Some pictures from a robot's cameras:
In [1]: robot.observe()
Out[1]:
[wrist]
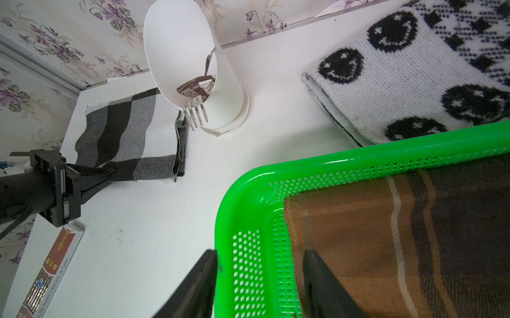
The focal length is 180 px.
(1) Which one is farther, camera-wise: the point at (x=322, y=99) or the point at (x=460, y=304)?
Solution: The more distant is the point at (x=322, y=99).
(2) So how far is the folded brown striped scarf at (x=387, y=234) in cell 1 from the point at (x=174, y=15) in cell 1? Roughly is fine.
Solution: I get 38 centimeters.
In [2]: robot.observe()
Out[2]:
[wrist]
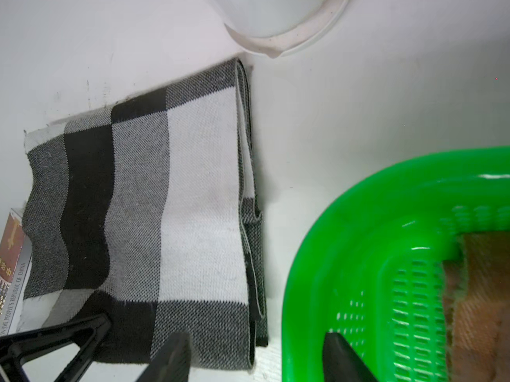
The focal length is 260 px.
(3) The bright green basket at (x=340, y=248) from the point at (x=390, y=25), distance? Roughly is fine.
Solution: It's about 17 centimeters.
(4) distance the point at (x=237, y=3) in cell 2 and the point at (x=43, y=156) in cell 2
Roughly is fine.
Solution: Estimated: 32 centimeters.
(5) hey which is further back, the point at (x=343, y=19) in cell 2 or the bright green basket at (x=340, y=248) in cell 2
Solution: The point at (x=343, y=19) in cell 2 sits farther back.
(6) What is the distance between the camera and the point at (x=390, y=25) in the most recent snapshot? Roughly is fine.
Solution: I'd say 20 centimeters.
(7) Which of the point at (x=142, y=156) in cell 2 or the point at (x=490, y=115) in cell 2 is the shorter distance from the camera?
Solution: the point at (x=490, y=115) in cell 2
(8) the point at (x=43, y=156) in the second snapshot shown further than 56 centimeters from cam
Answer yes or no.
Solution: no
